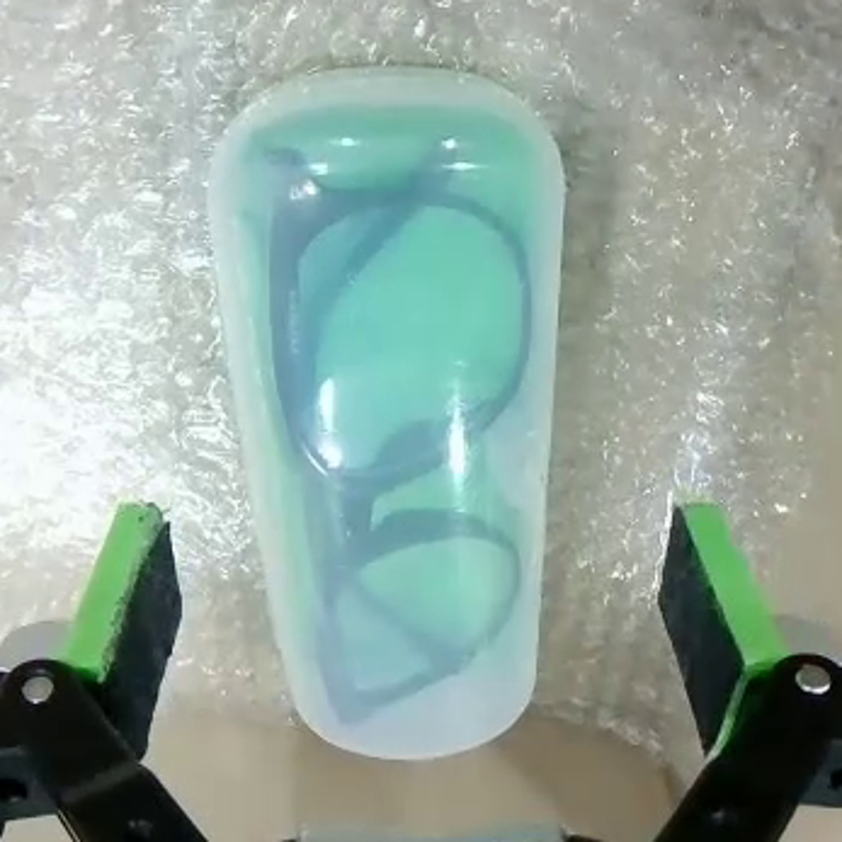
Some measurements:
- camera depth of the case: 16.5 cm
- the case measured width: 6.2 cm
